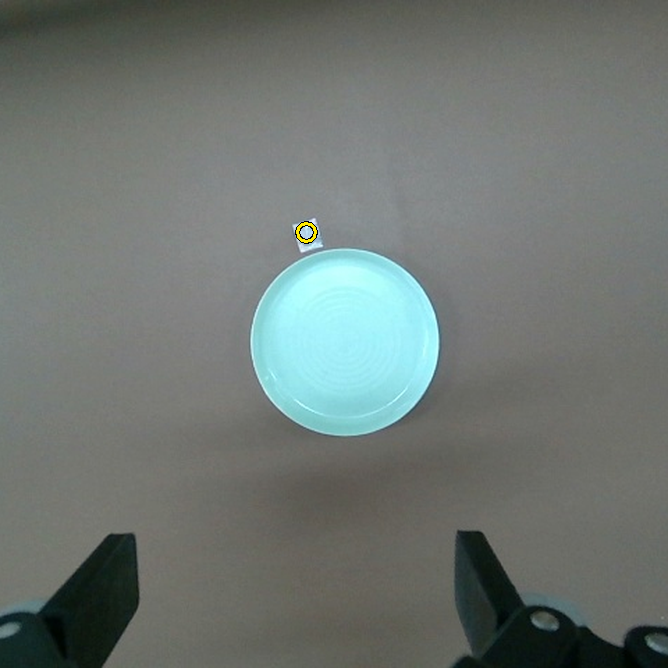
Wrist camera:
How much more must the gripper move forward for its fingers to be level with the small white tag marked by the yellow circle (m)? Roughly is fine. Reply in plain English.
0.38 m or so.
